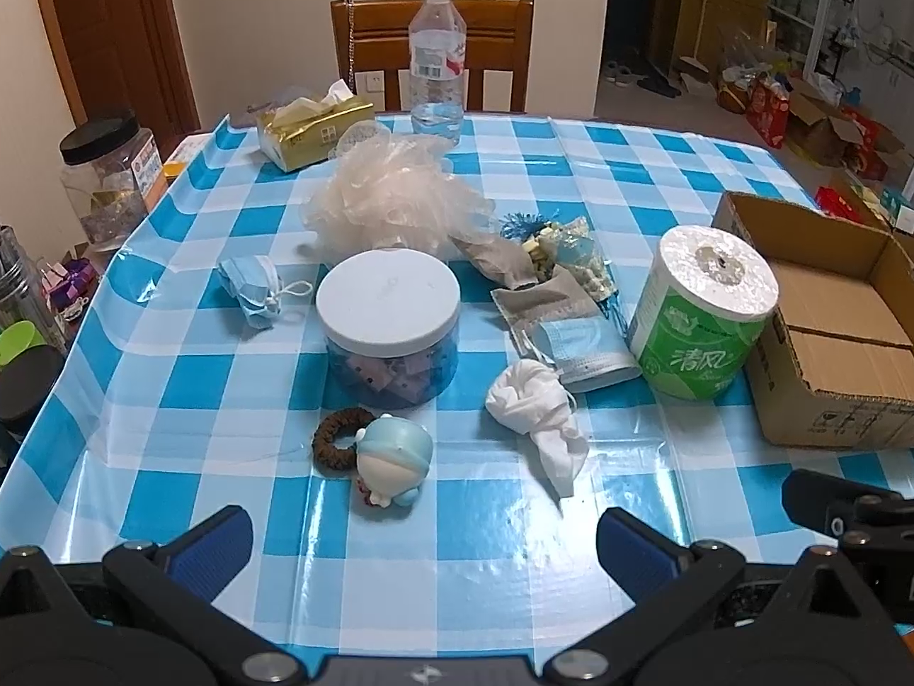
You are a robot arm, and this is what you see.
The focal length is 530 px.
With pixel rows counted downward from the top edge, which has the smaller row number, the gold tissue pack or the toy? Format: JSON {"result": "the gold tissue pack"}
As a diptych made by cutting this image in two, which panel shows the gold tissue pack, right or left? Format: JSON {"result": "left"}
If the photo were flipped horizontally, which side would the gold tissue pack be on, right or left? Format: JSON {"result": "right"}
Would the gold tissue pack need a longer hook than the toy to pull it in to the camera? Format: JSON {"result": "yes"}
With y measured upward from the image's bottom edge, which of the toy or the gold tissue pack comes first when sorting by y descending? Format: JSON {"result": "the gold tissue pack"}
If a second camera were placed far out along the first camera's view direction, facing back at it, which object would it see as closer, the gold tissue pack or the toy? Format: JSON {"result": "the gold tissue pack"}
